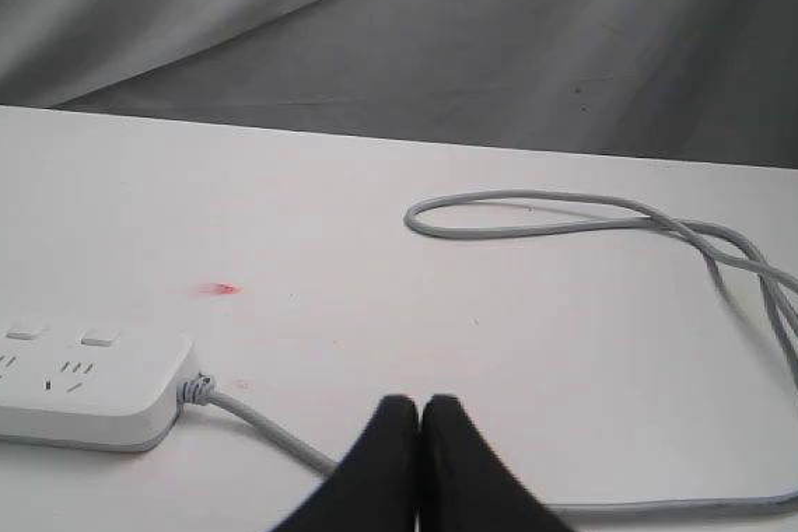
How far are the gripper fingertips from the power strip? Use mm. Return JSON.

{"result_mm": 282}

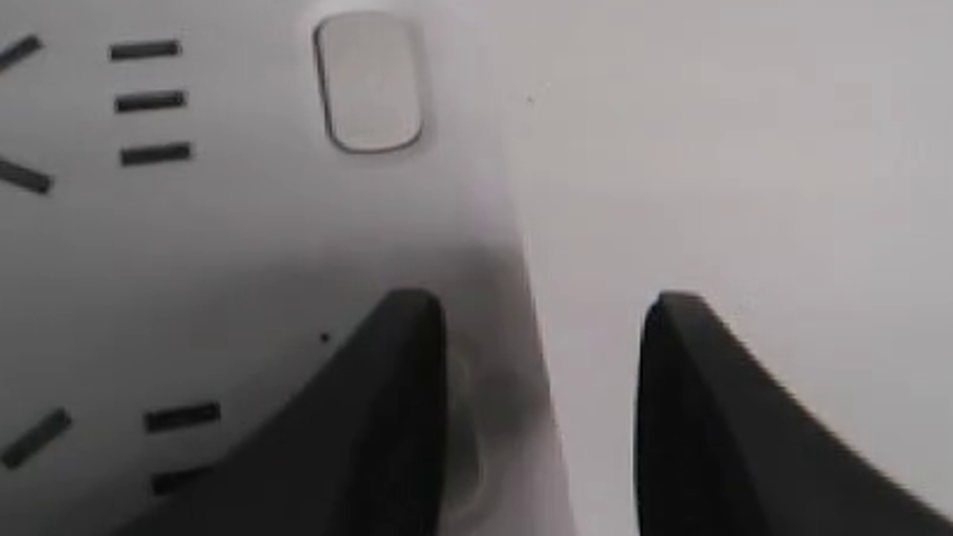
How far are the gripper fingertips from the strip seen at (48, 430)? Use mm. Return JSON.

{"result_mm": 50}

